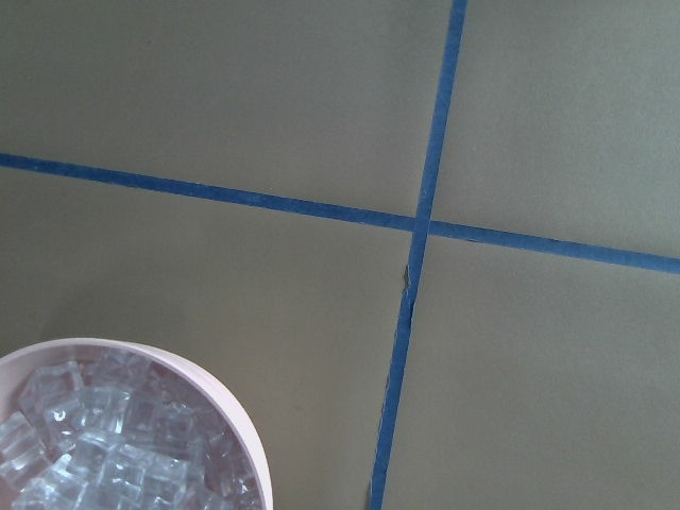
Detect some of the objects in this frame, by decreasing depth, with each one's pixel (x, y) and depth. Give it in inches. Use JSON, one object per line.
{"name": "clear plastic cube", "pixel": [22, 455], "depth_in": 11.8}
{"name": "clear plastic cube", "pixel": [60, 417], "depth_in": 11.6}
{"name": "clear plastic cube", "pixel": [104, 408], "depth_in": 11.6}
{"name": "clear plastic cube", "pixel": [120, 369], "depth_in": 11.5}
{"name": "clear plastic cube", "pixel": [92, 447], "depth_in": 11.5}
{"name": "clear plastic cube", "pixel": [58, 488], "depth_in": 11.4}
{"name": "clear plastic cube", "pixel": [122, 472], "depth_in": 11.3}
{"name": "clear plastic cube", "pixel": [166, 479], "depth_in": 11.2}
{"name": "pink bowl", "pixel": [16, 368], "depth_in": 10.8}

